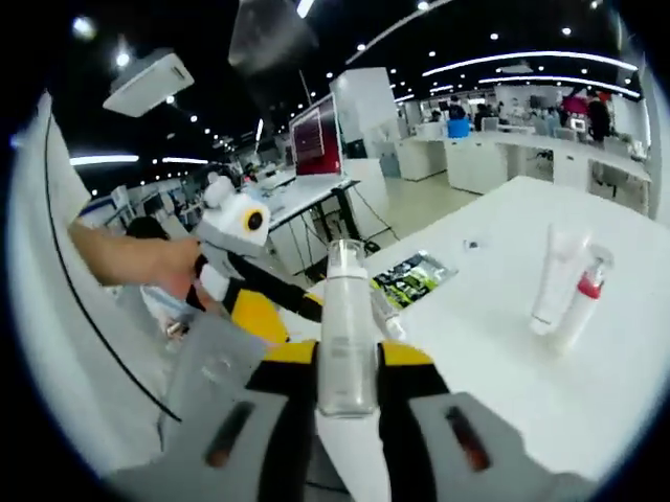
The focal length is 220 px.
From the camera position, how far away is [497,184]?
90.66 inches

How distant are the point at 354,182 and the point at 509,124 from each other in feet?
17.300

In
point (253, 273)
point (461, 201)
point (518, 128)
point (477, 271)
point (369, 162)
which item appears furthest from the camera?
point (518, 128)

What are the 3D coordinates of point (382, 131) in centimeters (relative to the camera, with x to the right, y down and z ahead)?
(70.0, -234.5, 404.5)

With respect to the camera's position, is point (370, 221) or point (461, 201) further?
point (461, 201)

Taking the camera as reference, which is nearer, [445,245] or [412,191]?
[445,245]

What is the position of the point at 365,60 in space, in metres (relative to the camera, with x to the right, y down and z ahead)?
(0.379, -4.056, 3.521)

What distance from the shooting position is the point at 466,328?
296 millimetres

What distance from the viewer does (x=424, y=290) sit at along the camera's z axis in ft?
1.318

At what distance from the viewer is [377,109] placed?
413.6 cm

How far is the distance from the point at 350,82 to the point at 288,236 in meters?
3.932

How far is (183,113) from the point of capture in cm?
264.8

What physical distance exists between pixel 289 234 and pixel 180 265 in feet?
5.914

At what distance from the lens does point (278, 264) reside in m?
2.425

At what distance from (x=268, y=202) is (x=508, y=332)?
704 mm

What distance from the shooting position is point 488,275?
0.375 m

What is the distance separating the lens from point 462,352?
263 millimetres
